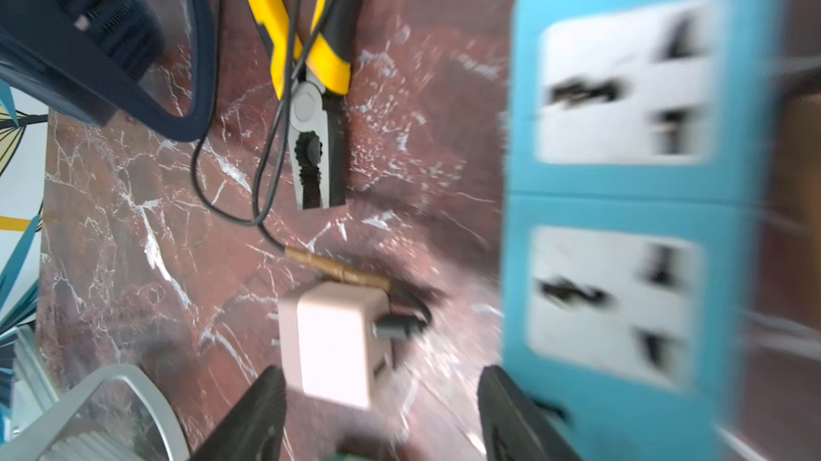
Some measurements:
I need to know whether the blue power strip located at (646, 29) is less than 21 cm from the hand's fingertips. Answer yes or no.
Yes
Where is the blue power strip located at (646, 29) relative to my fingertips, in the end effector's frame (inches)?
Measured from the fingertips in the gripper frame, the blue power strip located at (646, 29) lies 2.4 in right, 3.5 in up and 0.8 in forward.
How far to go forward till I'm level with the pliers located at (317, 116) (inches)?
Only counting the approach direction, the pliers located at (317, 116) is forward of the fingertip plane by 3.1 in.
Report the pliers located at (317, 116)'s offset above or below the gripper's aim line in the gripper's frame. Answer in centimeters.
For the arm to point straight at the pliers located at (317, 116), its up/down shift in the gripper frame is 5.6 cm up.
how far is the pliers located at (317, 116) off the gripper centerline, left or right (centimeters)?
Laterally, the pliers located at (317, 116) lies away from the gripper tips by 2.9 cm left.
